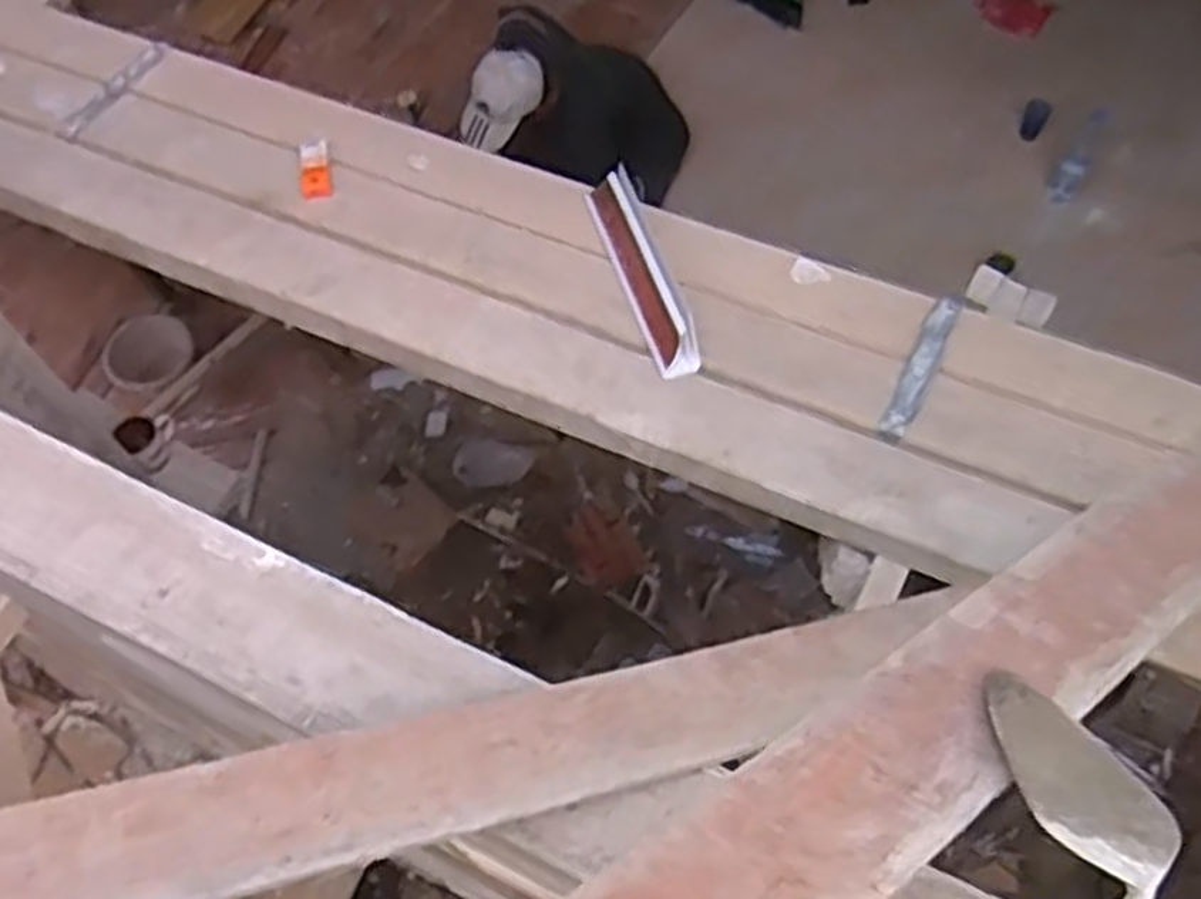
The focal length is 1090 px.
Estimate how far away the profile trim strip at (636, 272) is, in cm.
143.5
